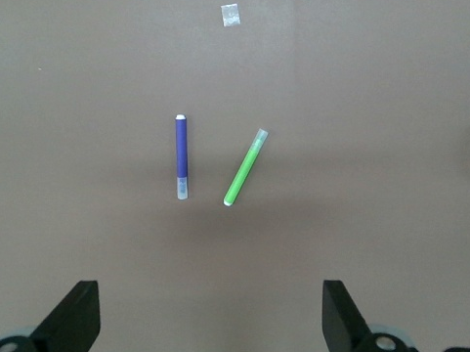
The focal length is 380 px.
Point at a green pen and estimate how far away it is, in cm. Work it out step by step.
Position in the image: (246, 165)
Endpoints: (226, 205), (263, 130)
Apparent size = sqrt((263 - 226)**2 + (205 - 130)**2) = 84 px
True size ~ 13.1 cm
Depth = focal length * true size / apparent size = 380 * 13.1 / 84 = 59.3 cm
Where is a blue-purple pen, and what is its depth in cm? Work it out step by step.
Position in the image: (181, 121)
Endpoints: (181, 114), (182, 198)
Apparent size = sqrt((182 - 181)**2 + (198 - 114)**2) = 84 px
True size ~ 13.3 cm
Depth = focal length * true size / apparent size = 380 * 13.3 / 84 = 60.2 cm
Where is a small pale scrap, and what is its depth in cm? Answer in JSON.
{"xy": [229, 10], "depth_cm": 55.1}
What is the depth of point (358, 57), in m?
0.557
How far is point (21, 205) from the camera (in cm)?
61.6
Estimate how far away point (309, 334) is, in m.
0.640
